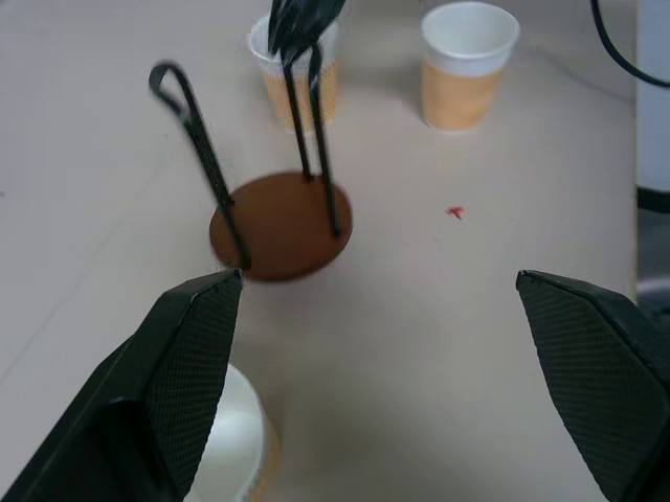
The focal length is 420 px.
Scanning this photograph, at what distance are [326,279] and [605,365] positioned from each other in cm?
24.1

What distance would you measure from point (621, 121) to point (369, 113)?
223mm

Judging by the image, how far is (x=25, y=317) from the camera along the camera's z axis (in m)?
0.315

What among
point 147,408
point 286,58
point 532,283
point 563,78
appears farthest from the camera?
point 563,78

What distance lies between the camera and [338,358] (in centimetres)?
27.3

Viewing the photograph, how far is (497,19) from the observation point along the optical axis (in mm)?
325

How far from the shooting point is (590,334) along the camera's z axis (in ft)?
0.244

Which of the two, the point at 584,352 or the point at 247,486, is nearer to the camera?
the point at 584,352

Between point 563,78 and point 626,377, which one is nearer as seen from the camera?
point 626,377

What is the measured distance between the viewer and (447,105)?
347 mm

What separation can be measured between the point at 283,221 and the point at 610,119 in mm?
302

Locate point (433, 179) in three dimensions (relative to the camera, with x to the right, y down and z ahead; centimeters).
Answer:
(8.2, -6.1, 34.5)

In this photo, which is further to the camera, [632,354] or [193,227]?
[193,227]

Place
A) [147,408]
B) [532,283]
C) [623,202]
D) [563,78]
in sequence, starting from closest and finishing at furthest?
[147,408] → [532,283] → [623,202] → [563,78]

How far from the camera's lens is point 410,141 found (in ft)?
1.214

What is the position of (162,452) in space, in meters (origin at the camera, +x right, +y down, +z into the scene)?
(-0.027, 0.031, 0.063)

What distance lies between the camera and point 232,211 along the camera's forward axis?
0.341m

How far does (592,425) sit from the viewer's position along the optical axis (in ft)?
0.245

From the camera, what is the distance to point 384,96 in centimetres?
40.3

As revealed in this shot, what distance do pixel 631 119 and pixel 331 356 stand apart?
33.4 centimetres

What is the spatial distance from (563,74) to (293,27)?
300mm

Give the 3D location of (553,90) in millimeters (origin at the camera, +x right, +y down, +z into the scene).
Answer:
(205, -152, 384)

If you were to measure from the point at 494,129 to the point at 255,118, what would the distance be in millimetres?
223
